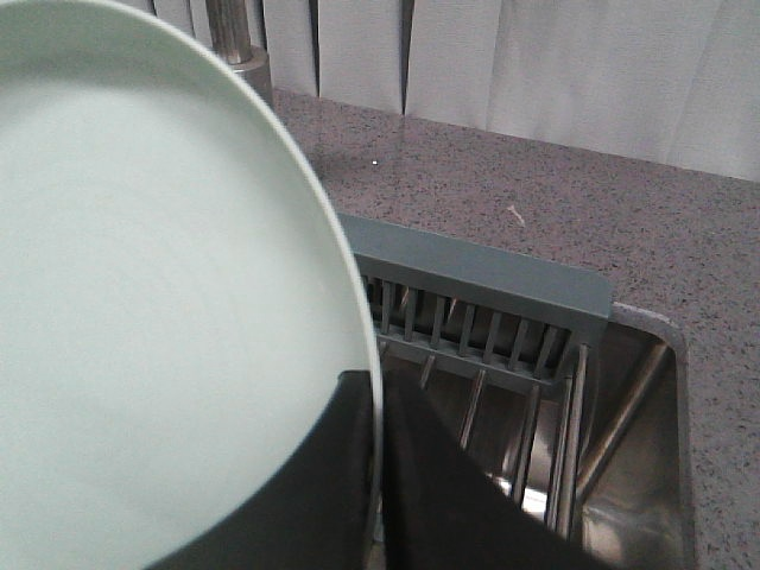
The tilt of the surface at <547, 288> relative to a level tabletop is 0°.
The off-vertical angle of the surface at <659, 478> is 17°.
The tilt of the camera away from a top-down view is 46°.
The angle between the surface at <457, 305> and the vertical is 3°.
